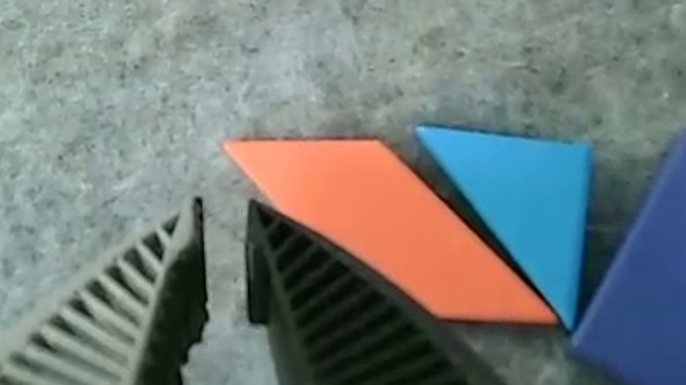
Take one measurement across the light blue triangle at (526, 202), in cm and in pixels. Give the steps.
Real size ≈ 2.4 cm
Endpoints: (490, 231), (592, 150)
Size in the image = √((592 - 490)² + (231 - 150)²) = 130 px
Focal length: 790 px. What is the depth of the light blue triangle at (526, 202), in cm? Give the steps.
Depth = focal length × real size / size in the image = 790 × 2.4 / 130 = 14.6 cm
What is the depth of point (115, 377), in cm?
8.8
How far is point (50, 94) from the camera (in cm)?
18.9
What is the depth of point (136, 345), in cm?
9.3
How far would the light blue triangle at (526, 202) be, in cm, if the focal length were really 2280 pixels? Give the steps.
Depth = focal length × real size / size in the image = 2280 × 2.4 / 130 = 42.1 cm
